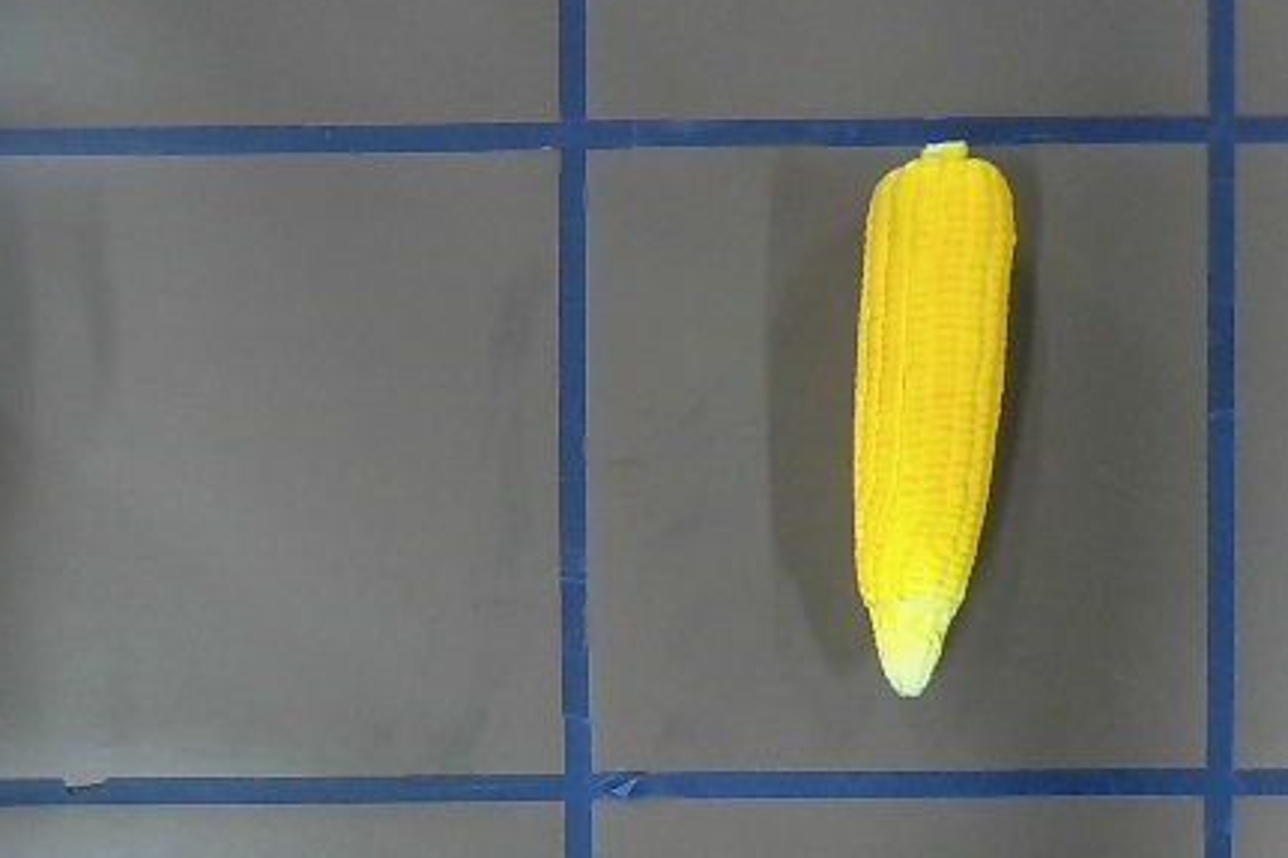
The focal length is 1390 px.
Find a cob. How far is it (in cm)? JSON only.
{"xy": [936, 282], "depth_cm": 46.0}
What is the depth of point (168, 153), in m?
0.504
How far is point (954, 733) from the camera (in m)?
0.514
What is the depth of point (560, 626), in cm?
51.2
